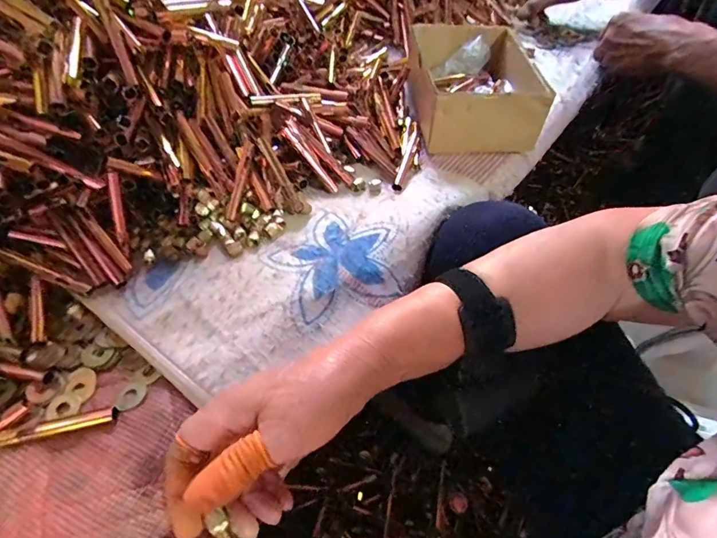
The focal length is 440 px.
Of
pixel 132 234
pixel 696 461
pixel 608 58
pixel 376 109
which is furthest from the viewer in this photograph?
pixel 608 58

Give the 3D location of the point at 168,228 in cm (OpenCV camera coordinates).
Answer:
(-18.2, -3.9, 41.8)

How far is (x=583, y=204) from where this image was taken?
0.918 metres

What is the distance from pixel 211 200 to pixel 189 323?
0.437ft

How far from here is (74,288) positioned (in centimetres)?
37.5

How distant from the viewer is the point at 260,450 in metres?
0.226

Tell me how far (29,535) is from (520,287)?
1.150 ft

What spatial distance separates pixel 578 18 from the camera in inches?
28.44

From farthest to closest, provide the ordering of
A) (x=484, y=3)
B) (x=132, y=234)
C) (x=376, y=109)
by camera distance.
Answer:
(x=484, y=3) → (x=376, y=109) → (x=132, y=234)

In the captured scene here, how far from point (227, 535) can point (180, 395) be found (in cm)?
12.1

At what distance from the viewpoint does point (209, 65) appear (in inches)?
17.73

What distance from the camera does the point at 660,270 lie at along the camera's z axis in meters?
0.261

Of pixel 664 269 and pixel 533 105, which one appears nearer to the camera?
pixel 664 269

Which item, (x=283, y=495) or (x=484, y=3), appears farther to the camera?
(x=484, y=3)

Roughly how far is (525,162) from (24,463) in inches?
21.76

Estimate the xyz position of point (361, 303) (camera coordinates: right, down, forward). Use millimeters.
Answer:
(3, 30, 376)

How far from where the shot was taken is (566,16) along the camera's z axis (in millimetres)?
727

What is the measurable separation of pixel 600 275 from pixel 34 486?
1.320ft

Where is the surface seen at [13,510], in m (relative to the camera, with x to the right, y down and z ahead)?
(-0.226, 0.158, 0.285)

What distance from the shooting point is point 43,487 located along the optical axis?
0.293 m

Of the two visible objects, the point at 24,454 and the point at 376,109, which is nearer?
the point at 24,454

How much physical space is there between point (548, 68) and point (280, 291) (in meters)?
0.530

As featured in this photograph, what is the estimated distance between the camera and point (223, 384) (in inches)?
12.79
